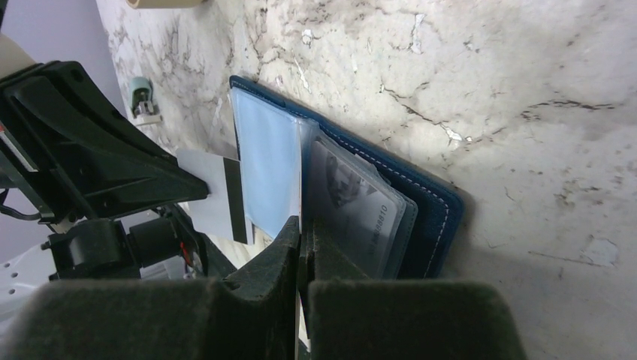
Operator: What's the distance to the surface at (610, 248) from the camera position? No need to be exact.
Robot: 0.08 m
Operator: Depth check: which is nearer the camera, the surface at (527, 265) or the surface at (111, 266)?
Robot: The surface at (527, 265)
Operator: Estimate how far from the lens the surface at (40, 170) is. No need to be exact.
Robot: 0.20 m
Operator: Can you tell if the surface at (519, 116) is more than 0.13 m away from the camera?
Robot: No
